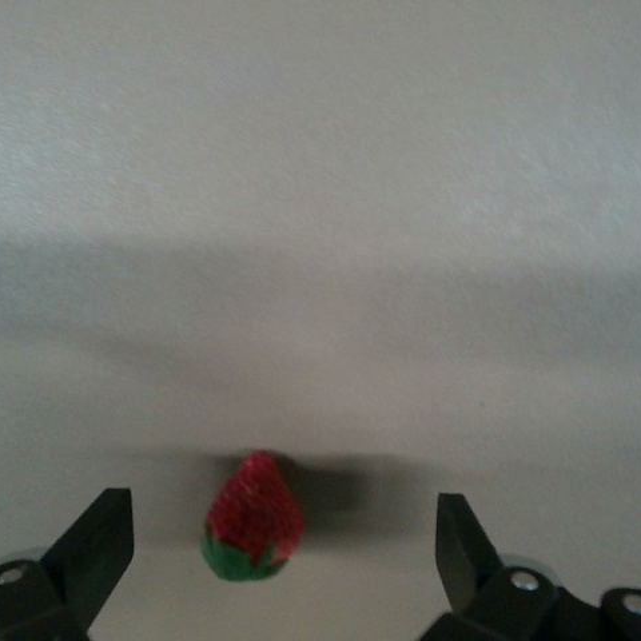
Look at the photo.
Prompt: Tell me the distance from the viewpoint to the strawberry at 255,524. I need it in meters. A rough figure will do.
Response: 0.16 meters

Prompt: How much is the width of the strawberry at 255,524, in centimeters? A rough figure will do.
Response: 3 centimeters

